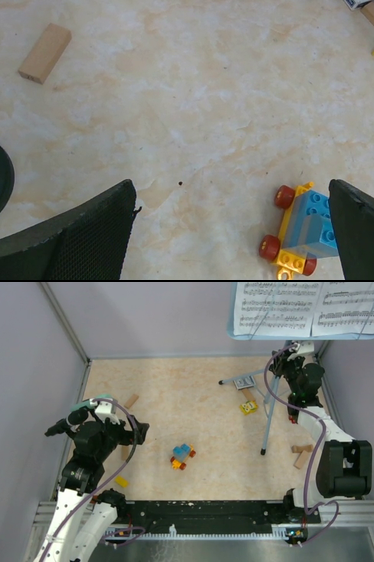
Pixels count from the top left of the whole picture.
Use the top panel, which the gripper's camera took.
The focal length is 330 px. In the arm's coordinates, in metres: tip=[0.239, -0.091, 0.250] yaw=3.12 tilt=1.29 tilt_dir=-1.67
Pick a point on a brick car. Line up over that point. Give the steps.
Brick car: at (301, 229)
Going straight down, the gripper lands at: (176, 247)
Offset right in the image ≈ 0.117 m
Offset up in the image ≈ 0.014 m
Image right, in the arm's axes = (cos(yaw), sin(yaw)) = (cos(3.12), sin(3.12)) = (-1.000, 0.022)
Image up, in the arm's axes = (-sin(yaw), cos(yaw)) = (-0.022, -1.000)
Move = offset right × image right + offset up × image up = 0.117 × (-1.000, 0.022) + 0.014 × (-0.022, -1.000) = (-0.117, -0.011) m
Goal = tip + move = (0.239, -0.091) + (-0.117, -0.011) = (0.122, -0.102) m
Distance to move = √((-0.117)² + (-0.011)²) = 0.118 m
Already lined up (within 0.02 m)? 0.118 ≥ 0.02, so no
